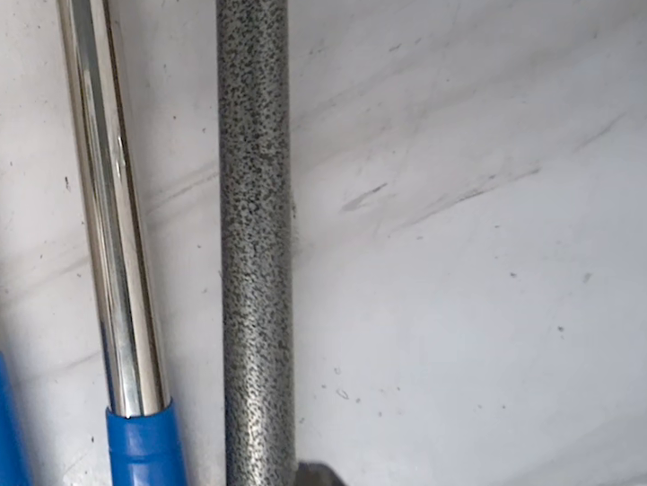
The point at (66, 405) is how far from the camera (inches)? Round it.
9 inches
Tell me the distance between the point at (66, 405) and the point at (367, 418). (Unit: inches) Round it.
4 inches
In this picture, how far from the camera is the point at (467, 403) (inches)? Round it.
10 inches
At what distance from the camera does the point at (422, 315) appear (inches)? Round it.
9 inches
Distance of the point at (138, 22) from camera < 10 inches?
yes
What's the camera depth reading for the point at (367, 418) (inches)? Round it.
9 inches
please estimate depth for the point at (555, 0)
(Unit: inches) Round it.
9 inches
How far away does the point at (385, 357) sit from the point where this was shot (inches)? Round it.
9 inches
